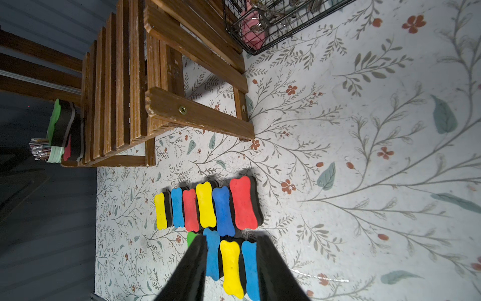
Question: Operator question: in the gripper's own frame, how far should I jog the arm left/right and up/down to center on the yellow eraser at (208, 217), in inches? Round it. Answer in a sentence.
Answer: The alignment correction needed for the yellow eraser at (208, 217) in gripper coordinates is 2 inches left and 6 inches down.

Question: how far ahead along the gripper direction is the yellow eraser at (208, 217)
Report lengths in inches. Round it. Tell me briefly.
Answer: 6 inches ahead.

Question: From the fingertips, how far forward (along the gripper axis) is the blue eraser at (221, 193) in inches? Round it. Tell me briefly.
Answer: About 6 inches along the axis.

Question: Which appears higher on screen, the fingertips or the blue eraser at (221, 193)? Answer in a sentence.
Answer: In the photo, the blue eraser at (221, 193) appears higher than the fingertips.

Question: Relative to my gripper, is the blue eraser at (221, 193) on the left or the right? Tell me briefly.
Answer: Going by the photo, left.

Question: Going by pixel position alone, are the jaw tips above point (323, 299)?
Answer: Yes.

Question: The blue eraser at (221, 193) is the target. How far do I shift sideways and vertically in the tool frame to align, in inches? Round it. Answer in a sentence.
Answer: In gripper coordinates, pointing the fingers straight at the blue eraser at (221, 193) calls for a shift of 1 inch left and 4 inches down.

